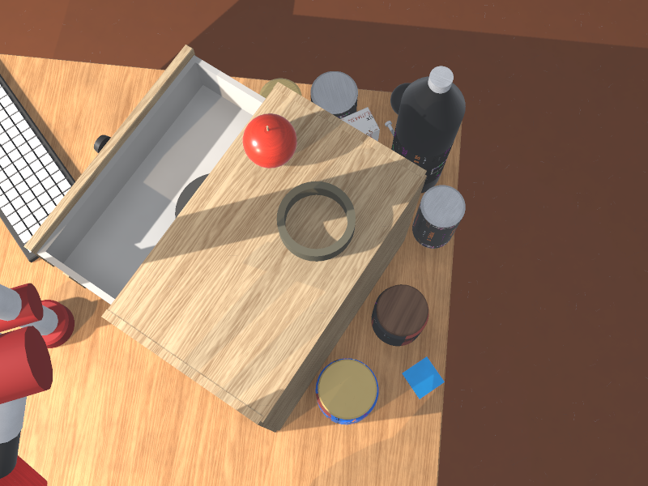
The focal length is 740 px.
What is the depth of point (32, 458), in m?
1.102
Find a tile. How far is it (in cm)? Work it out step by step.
Pixel: (423, 377)
Edge pixels: (414, 365), (431, 390)
Apparent size = √((431 - 414)² + (390 - 365)²) = 30 px
True size ≈ 4.5 cm
Distance from the camera = focal length × true size / apparent size = 740 × 4.5 / 30 = 111.0 cm
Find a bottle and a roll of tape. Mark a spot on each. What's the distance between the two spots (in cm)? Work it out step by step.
Bottle: at (429, 122), depth ≈ 97.7 cm
Roll of tape: at (309, 191), depth ≈ 89.5 cm
Offset in the image plane ≈ 18.5 cm
Depth offset = 97.7 - 89.5 = 8.2 cm
Total distance = √(offset in the image plane² + depth offset²) = √(18.5² + 8.2²) = 20.2 cm
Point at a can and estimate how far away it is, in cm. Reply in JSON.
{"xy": [438, 216], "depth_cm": 107.5}
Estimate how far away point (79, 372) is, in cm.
113.7
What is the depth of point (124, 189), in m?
1.008
